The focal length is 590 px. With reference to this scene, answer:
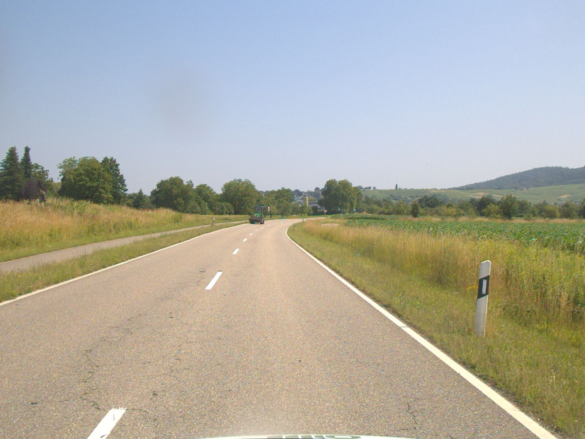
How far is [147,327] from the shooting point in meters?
8.08

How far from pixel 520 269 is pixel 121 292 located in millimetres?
7744

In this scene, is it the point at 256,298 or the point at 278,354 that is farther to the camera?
the point at 256,298

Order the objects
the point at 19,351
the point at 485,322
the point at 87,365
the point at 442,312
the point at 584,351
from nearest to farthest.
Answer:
the point at 87,365
the point at 19,351
the point at 584,351
the point at 485,322
the point at 442,312

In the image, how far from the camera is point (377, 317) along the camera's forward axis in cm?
920

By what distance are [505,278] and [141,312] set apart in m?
7.04

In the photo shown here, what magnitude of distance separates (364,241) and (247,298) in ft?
48.1

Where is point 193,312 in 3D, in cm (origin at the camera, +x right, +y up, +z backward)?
(-157, -140, -932)

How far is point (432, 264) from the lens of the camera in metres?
14.8

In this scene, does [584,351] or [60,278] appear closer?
[584,351]

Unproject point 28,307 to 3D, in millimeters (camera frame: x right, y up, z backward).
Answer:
(-4282, -1366, -9513)

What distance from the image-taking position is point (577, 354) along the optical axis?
6935mm

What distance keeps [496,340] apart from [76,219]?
1228 inches

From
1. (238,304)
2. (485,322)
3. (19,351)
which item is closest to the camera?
(19,351)

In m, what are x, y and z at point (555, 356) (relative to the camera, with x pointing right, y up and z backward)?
(2.85, -1.41, -6.46)

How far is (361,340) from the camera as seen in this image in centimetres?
745

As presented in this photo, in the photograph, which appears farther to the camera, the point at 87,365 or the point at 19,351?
the point at 19,351

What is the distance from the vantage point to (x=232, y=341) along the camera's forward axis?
7.25m

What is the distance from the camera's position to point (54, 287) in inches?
474

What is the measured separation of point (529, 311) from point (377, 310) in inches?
94.0

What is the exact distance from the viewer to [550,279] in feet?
32.1

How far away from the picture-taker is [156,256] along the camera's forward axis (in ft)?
70.6

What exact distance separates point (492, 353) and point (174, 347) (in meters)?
3.55
